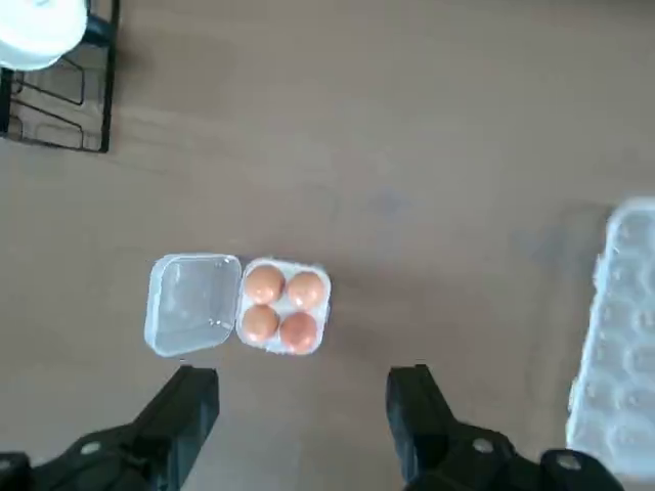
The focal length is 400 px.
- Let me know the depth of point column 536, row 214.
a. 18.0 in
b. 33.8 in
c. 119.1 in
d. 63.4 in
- a
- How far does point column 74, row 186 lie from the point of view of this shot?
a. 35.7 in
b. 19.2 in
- b
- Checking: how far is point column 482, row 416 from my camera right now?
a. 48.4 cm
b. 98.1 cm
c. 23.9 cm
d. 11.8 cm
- a
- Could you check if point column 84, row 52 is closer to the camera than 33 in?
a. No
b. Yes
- b
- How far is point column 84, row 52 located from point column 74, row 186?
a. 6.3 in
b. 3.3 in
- a
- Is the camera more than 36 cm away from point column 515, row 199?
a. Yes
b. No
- a
